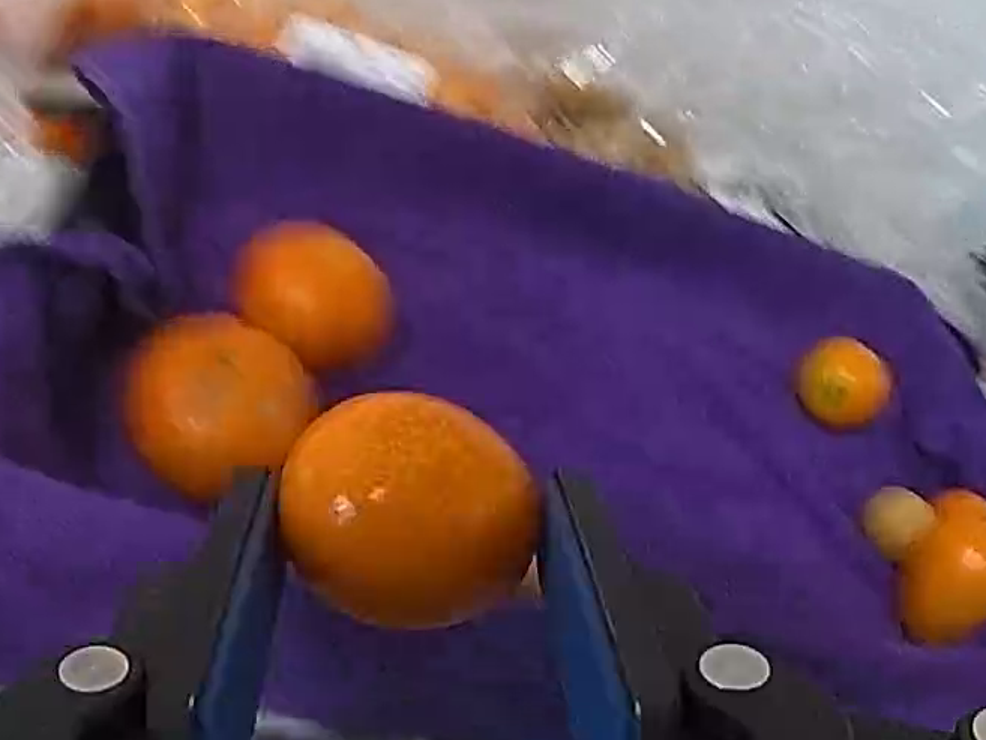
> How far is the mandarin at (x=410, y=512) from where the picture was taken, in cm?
Approximately 10.4 cm.
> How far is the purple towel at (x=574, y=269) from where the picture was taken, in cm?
Approximately 33.3 cm.
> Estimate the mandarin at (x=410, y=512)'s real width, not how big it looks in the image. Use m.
I'd say 0.032 m.
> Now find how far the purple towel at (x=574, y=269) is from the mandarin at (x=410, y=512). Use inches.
Straight line: 9.4 in.
